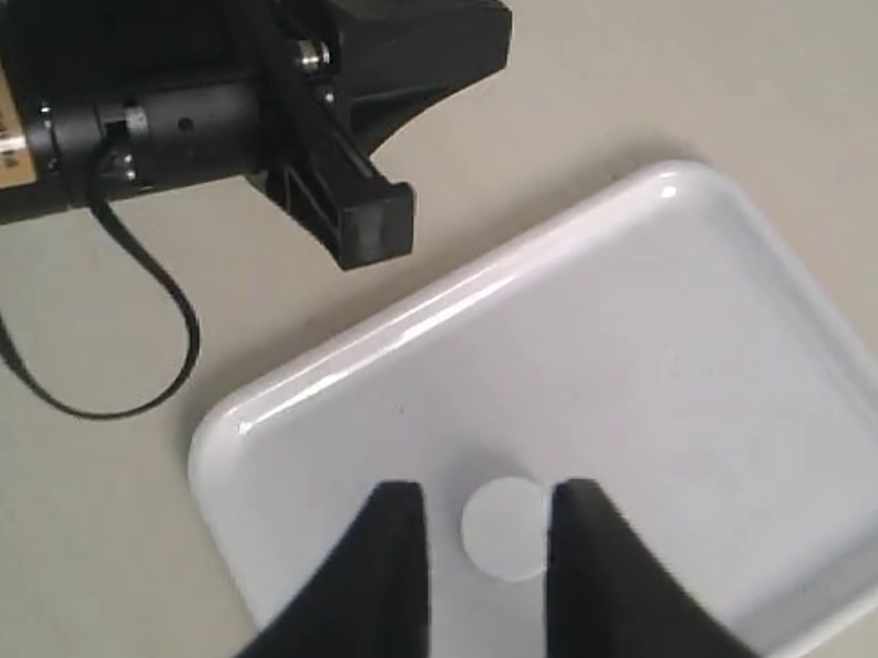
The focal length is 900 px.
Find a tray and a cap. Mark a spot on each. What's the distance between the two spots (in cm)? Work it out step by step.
Tray: pixel (776, 445), depth ≈ 36.6 cm
Cap: pixel (505, 527), depth ≈ 35.3 cm
Gap across the image ≈ 11.4 cm
Depth gap = 36.6 - 35.3 = 1.3 cm
Distance = √(gap across the image² + depth gap²) = √(11.4² + 1.3²) = 11.5 cm
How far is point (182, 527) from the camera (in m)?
0.37
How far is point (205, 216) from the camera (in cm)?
40.4
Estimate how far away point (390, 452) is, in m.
0.37
